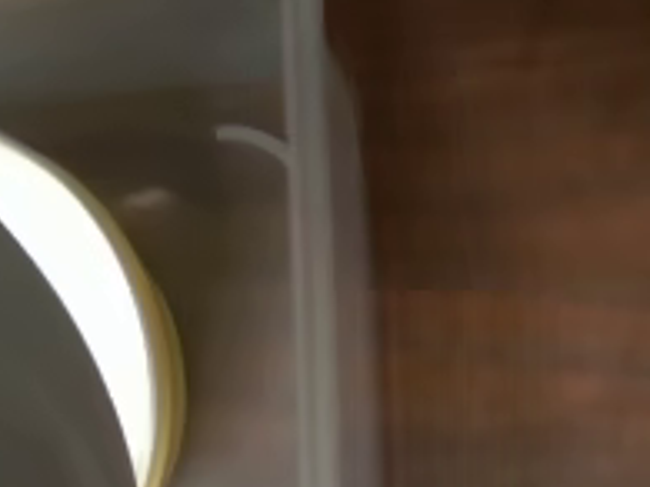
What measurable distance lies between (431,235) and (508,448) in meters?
0.050

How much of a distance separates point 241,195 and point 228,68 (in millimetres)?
32

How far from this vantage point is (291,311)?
0.854ft

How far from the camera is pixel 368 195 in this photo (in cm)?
26.0

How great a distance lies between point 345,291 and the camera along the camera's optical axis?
0.849ft

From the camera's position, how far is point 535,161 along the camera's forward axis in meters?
0.253

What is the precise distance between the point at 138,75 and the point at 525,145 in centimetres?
9.6

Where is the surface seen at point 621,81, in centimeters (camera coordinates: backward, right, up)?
(-25.0, 6.3, 3.5)

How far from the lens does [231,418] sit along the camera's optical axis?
0.854ft

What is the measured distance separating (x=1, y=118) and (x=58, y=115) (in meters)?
0.017

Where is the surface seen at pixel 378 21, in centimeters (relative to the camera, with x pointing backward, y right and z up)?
(-26.3, 1.2, 5.3)

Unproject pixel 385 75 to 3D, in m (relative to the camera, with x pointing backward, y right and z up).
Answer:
(-0.261, 0.013, 0.040)

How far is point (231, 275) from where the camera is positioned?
0.867 feet

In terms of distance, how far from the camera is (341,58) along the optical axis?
0.264 meters

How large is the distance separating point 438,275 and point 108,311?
8.2 cm

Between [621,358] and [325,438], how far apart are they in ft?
0.219

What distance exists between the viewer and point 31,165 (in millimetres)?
210

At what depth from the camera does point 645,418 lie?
243 mm
